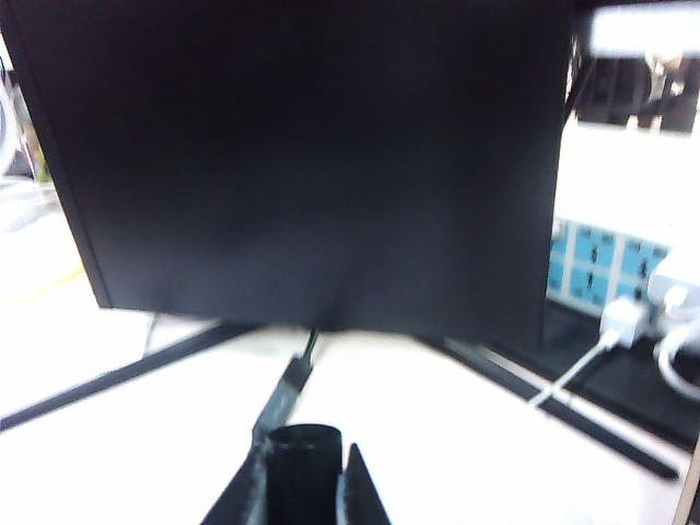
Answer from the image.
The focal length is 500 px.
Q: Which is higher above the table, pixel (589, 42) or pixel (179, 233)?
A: Pixel (589, 42) is higher.
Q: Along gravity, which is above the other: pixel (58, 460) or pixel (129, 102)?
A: Pixel (129, 102) is higher.
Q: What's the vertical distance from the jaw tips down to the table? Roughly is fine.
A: The drop is 18cm.
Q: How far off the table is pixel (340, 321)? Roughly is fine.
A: It's 5cm up.
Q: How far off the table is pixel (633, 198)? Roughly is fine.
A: It's 11cm up.
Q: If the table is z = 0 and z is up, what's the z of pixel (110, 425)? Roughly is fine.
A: Its height is 0cm.
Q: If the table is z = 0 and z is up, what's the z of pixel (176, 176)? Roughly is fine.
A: Its height is 17cm.
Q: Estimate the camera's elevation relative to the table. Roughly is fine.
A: The camera is at 26cm.
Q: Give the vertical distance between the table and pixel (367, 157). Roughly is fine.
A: It's 18cm up.
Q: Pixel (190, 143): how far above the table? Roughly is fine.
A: Its height is 19cm.
